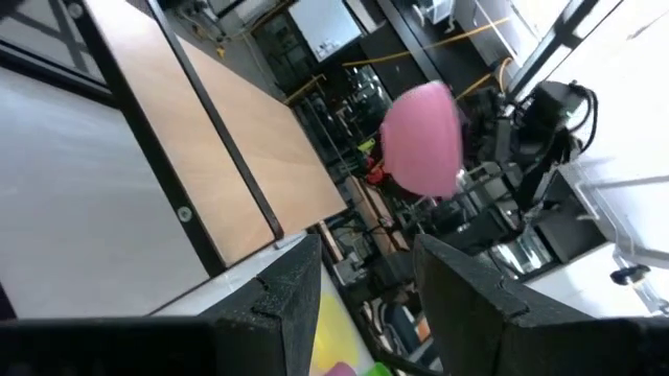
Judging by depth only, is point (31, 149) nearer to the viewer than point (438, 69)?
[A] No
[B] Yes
B
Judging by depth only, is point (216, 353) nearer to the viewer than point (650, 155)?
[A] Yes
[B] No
A
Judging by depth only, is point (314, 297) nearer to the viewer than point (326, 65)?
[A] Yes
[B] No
A
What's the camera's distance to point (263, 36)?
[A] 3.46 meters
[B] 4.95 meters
A
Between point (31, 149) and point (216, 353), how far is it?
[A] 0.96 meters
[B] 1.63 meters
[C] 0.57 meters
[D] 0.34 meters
D
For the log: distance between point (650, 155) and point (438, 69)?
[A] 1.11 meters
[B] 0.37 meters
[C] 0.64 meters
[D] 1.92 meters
D
